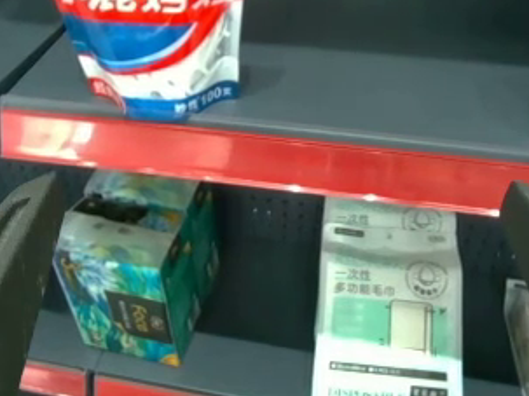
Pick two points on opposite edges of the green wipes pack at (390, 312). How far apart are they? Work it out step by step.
Real size ≈ 16.1 cm
Endpoints: (319, 308), (460, 317)
Size in the image = sqrt((460 - 319)^2 + (317 - 308)^2) = 141 px
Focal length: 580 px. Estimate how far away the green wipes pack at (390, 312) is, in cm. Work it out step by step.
Depth = focal length * real size / size in the image = 580 * 16.1 / 141 = 66.2 cm
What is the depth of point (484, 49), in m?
0.501
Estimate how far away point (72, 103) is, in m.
0.422
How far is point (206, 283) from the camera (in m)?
0.741
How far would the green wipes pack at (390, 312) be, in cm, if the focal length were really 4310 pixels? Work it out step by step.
Depth = focal length * real size / size in the image = 4310 * 16.1 / 141 = 492.1 cm
